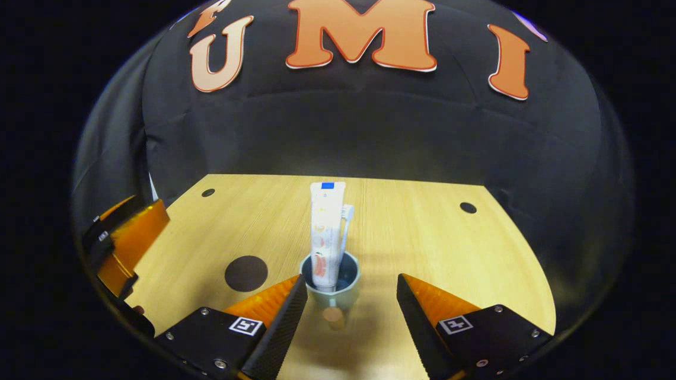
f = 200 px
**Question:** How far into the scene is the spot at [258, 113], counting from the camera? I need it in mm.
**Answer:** 479

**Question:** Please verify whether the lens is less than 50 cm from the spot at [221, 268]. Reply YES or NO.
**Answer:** YES.

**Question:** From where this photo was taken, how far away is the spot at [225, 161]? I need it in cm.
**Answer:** 61.8

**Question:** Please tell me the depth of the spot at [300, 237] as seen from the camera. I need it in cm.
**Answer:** 36.8

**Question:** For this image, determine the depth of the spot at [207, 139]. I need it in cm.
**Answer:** 56.1

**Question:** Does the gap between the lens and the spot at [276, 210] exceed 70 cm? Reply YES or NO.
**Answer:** NO.

